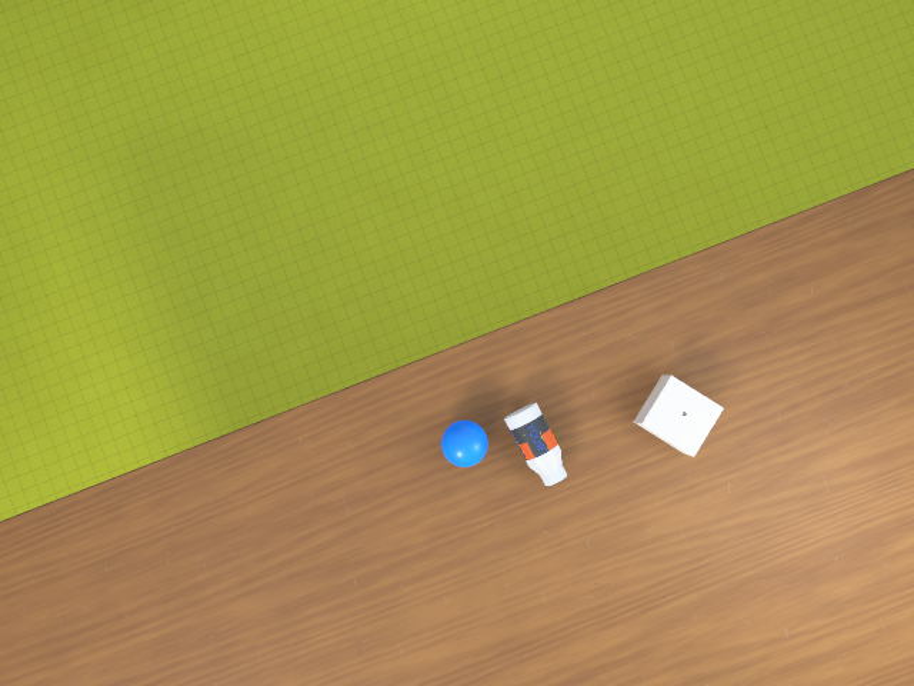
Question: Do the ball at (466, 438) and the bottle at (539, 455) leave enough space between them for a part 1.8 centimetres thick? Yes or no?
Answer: Yes.

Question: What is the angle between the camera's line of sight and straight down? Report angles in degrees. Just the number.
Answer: 2

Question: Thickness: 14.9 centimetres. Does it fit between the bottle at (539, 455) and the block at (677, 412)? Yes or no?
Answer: No.

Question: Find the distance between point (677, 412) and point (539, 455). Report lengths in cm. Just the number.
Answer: 17.6

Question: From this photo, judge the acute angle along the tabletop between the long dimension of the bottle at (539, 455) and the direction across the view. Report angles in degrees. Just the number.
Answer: 63

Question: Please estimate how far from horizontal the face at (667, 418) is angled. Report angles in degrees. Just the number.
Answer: 0

